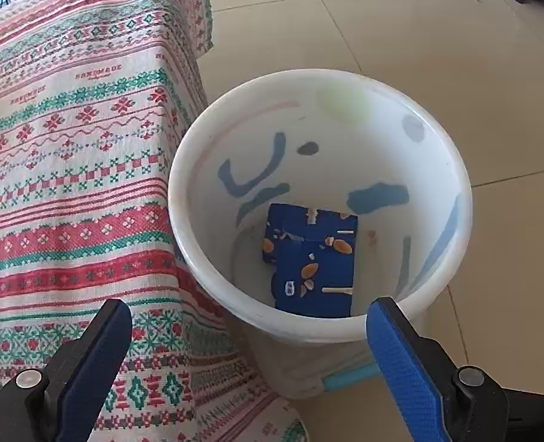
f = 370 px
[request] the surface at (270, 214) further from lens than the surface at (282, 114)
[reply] yes
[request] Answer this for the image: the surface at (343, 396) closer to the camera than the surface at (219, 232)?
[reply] no
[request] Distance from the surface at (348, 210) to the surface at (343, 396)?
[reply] about 23.7 cm
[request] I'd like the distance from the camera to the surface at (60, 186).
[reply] about 21.4 cm
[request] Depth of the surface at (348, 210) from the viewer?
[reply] about 38.6 cm
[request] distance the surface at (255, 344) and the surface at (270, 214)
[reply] about 13.3 cm
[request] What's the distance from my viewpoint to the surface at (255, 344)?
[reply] about 35.0 cm
